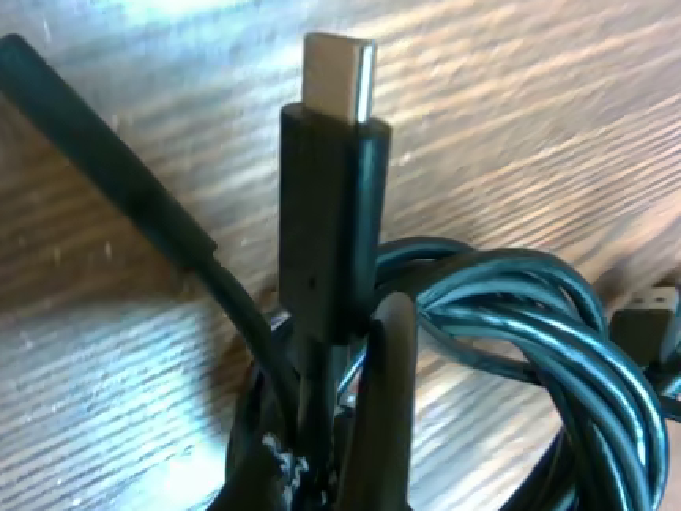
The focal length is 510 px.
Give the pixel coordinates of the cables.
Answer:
[535, 335]

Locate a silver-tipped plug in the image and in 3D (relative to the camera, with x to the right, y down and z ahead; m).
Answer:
(334, 73), at (-0.001, -0.025, 0.071)

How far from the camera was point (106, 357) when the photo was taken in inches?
4.36

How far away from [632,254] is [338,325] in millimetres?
133

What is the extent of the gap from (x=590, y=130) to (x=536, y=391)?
0.276 ft

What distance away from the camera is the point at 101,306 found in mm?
107

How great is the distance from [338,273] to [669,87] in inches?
5.46

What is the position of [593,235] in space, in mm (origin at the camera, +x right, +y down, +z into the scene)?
(78, -6, 161)

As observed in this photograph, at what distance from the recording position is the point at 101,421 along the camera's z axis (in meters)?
0.11

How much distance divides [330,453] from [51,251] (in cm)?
6.7

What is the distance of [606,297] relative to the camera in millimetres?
171

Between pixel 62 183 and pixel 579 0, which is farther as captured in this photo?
pixel 579 0

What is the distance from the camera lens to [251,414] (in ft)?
0.37

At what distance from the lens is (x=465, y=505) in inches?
6.79

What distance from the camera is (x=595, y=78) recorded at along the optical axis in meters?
0.14

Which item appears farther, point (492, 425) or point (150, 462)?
point (492, 425)

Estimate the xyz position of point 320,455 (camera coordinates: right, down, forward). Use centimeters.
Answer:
(-0.4, 3.5, 9.1)

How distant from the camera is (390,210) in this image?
0.13m
